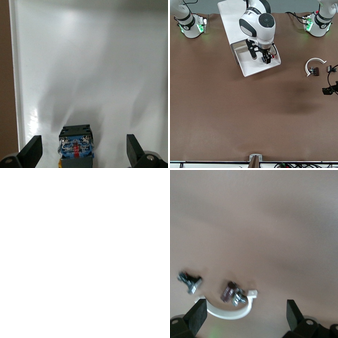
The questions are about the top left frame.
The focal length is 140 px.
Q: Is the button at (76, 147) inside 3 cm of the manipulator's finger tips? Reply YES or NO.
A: YES
